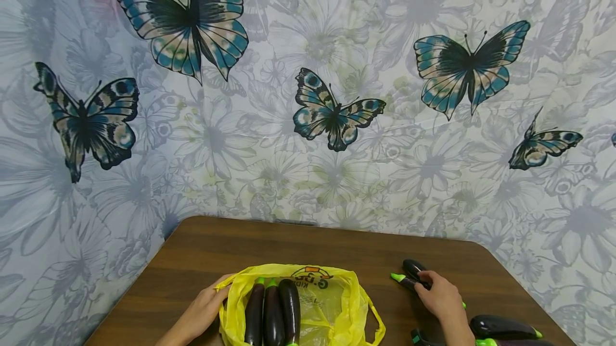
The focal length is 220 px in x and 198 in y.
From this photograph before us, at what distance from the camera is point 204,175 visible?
650mm

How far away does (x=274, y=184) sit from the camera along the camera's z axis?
2.137 ft

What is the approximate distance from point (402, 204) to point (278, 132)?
0.439 m

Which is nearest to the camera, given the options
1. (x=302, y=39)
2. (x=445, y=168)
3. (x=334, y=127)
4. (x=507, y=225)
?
(x=302, y=39)

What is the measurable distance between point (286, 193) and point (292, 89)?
13.55 inches

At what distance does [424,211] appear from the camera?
0.713m

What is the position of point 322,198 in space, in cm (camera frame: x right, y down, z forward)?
(4.1, 9.0, 69.6)

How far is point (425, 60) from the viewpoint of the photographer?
19.09 inches

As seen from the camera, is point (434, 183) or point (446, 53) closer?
point (446, 53)

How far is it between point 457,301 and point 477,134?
17.73 inches

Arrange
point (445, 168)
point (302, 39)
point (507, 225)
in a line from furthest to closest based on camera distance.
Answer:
point (507, 225)
point (445, 168)
point (302, 39)

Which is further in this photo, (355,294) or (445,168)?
(445,168)

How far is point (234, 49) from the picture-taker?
471 millimetres

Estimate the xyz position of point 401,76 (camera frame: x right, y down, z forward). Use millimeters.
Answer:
(214, -247, 513)

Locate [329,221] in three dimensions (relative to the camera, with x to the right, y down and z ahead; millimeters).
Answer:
(69, 177, 739)

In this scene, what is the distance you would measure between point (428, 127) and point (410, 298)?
0.466 meters

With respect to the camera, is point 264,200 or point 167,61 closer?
point 167,61

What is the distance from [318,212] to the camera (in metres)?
0.731

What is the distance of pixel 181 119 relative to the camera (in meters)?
0.561

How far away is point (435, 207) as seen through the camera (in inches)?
27.59

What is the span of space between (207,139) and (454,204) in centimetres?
76.7

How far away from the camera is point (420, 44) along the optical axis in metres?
0.479

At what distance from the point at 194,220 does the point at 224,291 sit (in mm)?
363
